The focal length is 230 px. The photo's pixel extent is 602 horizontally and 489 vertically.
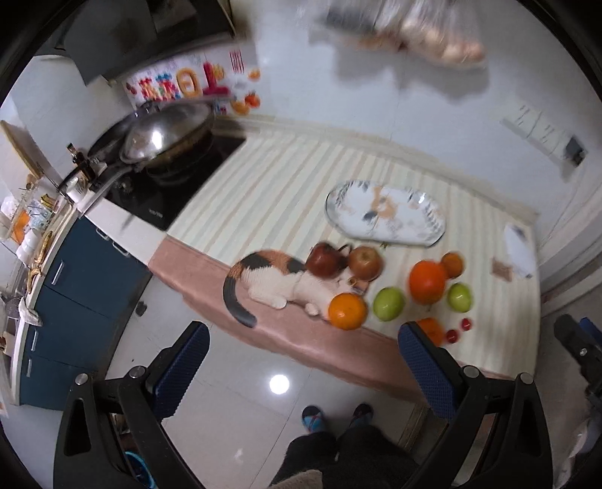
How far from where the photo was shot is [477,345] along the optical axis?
1.115 feet

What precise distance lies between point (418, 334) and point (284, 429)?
1146mm

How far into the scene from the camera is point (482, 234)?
459 mm

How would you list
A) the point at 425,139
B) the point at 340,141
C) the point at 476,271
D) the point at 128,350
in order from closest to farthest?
1. the point at 476,271
2. the point at 425,139
3. the point at 340,141
4. the point at 128,350

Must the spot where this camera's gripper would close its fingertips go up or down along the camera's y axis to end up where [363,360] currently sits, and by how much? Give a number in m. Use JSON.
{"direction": "down", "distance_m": 0.146}

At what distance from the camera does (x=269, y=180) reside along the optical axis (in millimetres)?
567

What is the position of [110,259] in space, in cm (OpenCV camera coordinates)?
(-102.4, 2.5, 91.2)

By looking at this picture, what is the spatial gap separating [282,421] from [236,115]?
4.361 ft

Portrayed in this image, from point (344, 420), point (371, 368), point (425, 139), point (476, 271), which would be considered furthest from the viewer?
point (344, 420)

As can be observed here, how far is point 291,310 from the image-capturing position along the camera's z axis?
1.335ft

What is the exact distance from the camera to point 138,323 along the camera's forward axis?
45.57 inches

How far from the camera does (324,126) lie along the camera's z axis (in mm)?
607

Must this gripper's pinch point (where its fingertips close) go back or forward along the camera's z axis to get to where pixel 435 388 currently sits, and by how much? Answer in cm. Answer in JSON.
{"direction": "back", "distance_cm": 6.1}

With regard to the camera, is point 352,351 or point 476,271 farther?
point 476,271

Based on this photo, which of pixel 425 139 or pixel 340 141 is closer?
pixel 425 139

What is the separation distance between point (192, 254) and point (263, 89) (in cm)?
51.8

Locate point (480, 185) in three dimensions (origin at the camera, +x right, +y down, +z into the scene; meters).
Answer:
(0.508, -0.198, 0.492)

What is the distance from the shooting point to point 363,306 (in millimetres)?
366

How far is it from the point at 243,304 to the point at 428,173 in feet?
1.94

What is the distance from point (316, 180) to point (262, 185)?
5.40 inches

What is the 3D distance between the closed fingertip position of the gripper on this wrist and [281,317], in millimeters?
285

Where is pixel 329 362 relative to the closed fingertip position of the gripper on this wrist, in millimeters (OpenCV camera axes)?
(47, 151, 235)

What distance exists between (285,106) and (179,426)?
154.7 centimetres

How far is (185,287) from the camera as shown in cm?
44.1

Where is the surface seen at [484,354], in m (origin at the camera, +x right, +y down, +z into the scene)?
(0.370, 0.203, 0.328)

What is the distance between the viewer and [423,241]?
1.445 feet
